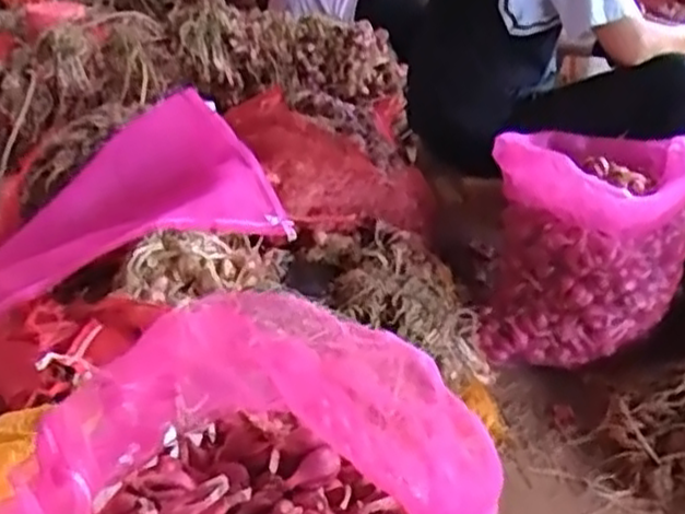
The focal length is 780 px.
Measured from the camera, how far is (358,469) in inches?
22.29

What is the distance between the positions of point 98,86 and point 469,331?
3.583 feet

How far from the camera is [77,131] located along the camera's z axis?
1602mm

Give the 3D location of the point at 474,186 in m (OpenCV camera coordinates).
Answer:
(0.276, -0.147, 1.626)

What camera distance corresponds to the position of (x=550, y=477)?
1.123m

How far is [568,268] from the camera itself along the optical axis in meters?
1.263

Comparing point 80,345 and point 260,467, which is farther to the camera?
point 80,345

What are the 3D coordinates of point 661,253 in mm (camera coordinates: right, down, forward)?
(511, -6, 1239)

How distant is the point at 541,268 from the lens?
50.38 inches

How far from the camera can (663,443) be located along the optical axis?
1.144m

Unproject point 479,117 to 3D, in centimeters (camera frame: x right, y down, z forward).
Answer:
(28.1, -28.7, 160.4)

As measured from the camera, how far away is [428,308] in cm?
128.8

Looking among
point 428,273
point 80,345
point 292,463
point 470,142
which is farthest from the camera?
point 470,142

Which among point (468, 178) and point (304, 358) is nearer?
point (304, 358)

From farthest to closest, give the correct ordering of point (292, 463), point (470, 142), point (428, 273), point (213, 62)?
point (213, 62) → point (470, 142) → point (428, 273) → point (292, 463)

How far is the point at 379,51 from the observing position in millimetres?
2229

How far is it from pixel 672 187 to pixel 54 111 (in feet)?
4.499

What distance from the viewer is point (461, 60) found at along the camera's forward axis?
5.292ft

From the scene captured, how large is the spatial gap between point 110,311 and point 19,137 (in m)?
0.969

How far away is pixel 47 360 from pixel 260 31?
4.248 feet

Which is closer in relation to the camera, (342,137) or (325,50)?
(342,137)

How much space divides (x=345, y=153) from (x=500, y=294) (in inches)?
16.53

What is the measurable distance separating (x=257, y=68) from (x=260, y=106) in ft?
1.090
